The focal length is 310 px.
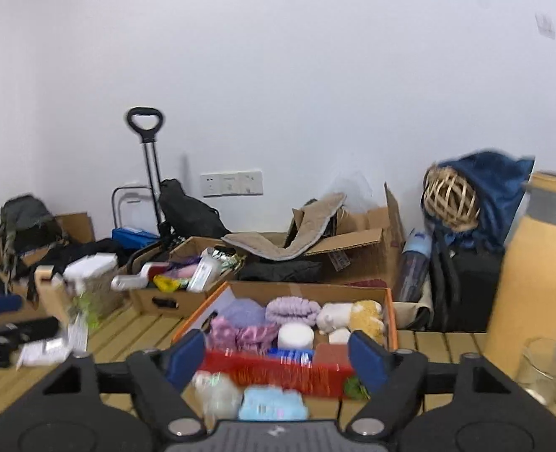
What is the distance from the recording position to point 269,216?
117.1 centimetres

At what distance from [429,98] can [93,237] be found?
165.8 centimetres

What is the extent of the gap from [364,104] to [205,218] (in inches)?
25.90

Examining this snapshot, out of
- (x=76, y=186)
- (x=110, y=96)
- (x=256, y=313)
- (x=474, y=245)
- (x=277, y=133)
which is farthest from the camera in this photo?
(x=76, y=186)

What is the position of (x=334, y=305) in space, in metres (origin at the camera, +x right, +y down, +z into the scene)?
(0.102, 0.141, 0.544)

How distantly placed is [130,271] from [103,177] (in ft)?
2.526

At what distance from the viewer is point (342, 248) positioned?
652 millimetres

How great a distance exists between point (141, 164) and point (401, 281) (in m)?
1.147

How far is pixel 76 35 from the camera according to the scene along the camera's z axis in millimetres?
1185

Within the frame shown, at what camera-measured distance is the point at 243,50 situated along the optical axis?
1.034 m

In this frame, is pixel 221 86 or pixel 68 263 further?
pixel 221 86

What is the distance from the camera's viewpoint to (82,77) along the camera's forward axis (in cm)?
123.8

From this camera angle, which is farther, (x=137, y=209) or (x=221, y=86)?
(x=137, y=209)

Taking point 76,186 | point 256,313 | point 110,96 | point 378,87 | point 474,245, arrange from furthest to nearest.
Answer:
point 76,186, point 110,96, point 378,87, point 474,245, point 256,313

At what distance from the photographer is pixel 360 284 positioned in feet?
2.289

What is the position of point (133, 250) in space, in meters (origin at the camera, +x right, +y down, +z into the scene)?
(-0.592, 0.089, 1.177)

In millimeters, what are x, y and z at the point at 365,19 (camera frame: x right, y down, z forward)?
(299, -731, 888)

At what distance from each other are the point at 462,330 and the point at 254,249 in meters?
0.501

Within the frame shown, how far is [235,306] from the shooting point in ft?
1.902

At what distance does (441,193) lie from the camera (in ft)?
2.735

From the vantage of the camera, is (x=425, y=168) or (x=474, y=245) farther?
(x=425, y=168)

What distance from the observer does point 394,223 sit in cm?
75.2

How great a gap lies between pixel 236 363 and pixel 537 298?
43.2 centimetres
